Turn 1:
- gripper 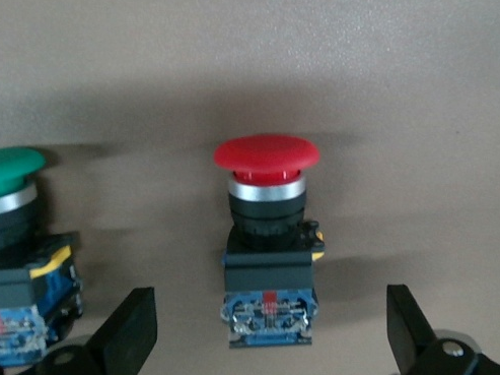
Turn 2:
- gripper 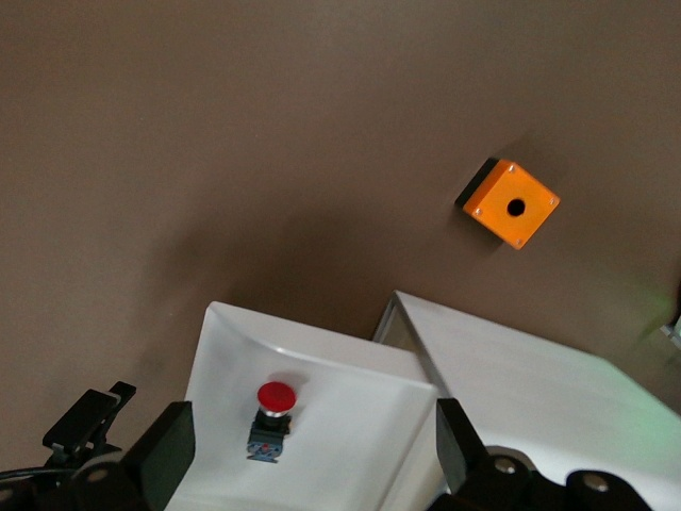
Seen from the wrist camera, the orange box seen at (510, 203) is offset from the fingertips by 21.0 cm right.
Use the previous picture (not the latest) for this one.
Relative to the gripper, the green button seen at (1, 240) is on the left.
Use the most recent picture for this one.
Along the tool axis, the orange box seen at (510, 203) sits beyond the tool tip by 32.7 cm.
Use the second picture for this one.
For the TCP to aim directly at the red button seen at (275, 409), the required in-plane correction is 5.3 cm left and 11.5 cm down.
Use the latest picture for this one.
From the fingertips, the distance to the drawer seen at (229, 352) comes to 26.4 cm.
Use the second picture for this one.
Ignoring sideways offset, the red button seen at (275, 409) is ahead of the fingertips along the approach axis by 22.5 cm.
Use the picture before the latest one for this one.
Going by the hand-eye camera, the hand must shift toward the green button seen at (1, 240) up.
